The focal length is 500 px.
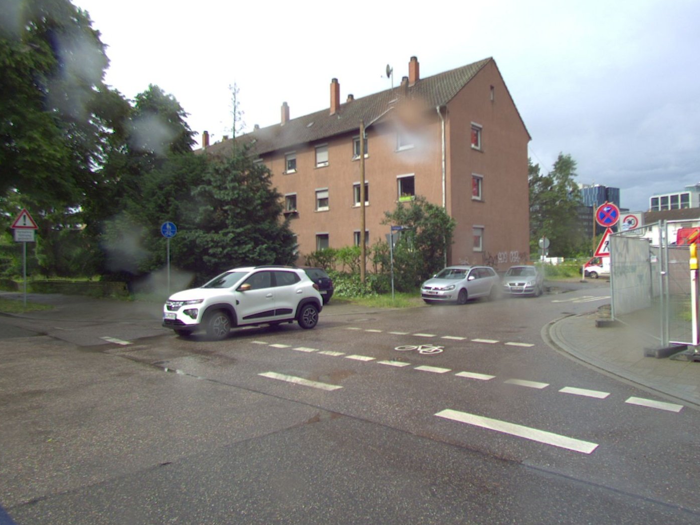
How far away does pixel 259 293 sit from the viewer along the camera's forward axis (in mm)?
11107

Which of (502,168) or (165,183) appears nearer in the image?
(165,183)

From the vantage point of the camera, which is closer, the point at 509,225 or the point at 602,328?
the point at 602,328

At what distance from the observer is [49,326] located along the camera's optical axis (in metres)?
13.1

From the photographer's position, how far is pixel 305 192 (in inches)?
1297

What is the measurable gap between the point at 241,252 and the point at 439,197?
1034 centimetres

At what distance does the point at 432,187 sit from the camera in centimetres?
2581

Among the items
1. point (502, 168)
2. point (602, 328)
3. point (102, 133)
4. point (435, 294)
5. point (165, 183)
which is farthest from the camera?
point (502, 168)

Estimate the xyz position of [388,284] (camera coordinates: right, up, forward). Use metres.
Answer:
(1.73, -0.93, 22.04)

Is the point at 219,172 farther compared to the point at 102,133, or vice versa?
the point at 102,133

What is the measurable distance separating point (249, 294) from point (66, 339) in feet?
12.9

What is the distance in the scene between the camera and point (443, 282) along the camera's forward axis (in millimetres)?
19384

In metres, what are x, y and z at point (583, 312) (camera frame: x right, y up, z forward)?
(6.62, -1.39, 13.92)

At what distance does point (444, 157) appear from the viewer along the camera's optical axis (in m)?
25.2

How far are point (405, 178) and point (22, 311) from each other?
2025 cm

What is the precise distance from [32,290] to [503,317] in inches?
1091

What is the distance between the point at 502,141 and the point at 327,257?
12.8 metres

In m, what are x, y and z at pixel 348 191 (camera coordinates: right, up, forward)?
(-0.05, 4.19, 30.21)

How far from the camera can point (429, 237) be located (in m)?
22.9

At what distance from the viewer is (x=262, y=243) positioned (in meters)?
24.4

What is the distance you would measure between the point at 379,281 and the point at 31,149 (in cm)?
1565

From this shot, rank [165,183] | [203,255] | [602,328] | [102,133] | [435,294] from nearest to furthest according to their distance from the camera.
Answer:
[602,328] → [435,294] → [203,255] → [165,183] → [102,133]

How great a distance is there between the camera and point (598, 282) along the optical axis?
36.8 m
